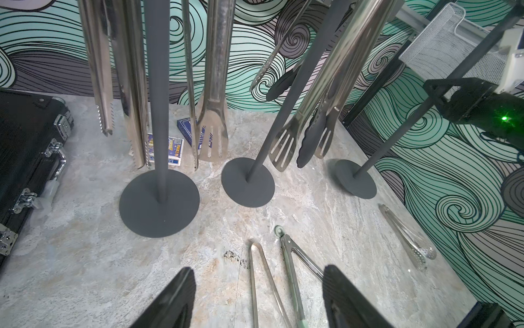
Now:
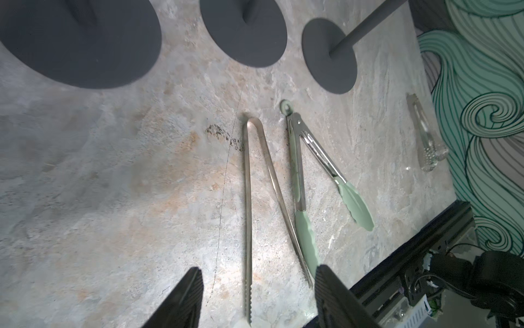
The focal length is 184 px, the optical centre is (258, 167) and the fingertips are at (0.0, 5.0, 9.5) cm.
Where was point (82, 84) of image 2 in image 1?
[154, 235]
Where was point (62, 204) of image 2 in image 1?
[128, 321]
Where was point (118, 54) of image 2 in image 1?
[175, 214]
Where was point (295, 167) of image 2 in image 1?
[291, 279]
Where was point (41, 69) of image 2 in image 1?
[135, 230]
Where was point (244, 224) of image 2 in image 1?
out of view
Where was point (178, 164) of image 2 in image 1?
[203, 283]
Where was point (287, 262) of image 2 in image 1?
out of view
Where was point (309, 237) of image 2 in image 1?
out of view
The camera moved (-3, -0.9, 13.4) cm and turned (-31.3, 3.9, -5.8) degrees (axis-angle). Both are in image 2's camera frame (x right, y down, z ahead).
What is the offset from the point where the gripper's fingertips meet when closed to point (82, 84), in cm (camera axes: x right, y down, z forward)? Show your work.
In image 1: (154, 235)
Lens distortion: small
Without the rotation = (154, 235) rotated by (31.3, -3.9, 5.8) degrees = (139, 120)
Parallax in x = 139 − 82 = 57 px
Pixels from centre = 139 − 258 = -119 px
Depth = (focal length × move right − pixels from centre × move ahead) ÷ parallax = (184 × (-3) − (-119) × 13.4) ÷ 57 = (-552 − (-1594.6)) ÷ 57 = 1042.6 ÷ 57 = 18.3 cm
Right of the camera ≈ -17.6 cm
Down from the camera ≈ -7.8 cm
Offset = (right, down, depth) − fingertips = (-17.6, -7.8, 18.3) − (0.0, 5.0, 9.5) = (-17.6, -12.8, 8.8) cm
Between the fingers? no
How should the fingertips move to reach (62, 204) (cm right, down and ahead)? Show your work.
In image 1: (128, 321)
Lens distortion: small
Without the rotation = (128, 321) rotated by (31.3, -3.9, 5.8) degrees = (132, 187)
Parallax in x = 132 − 62 = 70 px
Pixels from centre = 132 − 258 = -126 px
Depth = (focal length × move right − pixels from centre × move ahead) ÷ parallax = (184 × (-3) − (-126) × 13.4) ÷ 70 = (-552 − (-1688.4)) ÷ 70 = 1136.4 ÷ 70 = 16.2 cm
Right of the camera ≈ -17.4 cm
Down from the camera ≈ 3.1 cm
Offset = (right, down, depth) − fingertips = (-17.4, 3.1, 16.2) − (0.0, 5.0, 9.5) = (-17.4, -1.9, 6.7) cm
Between the fingers? no
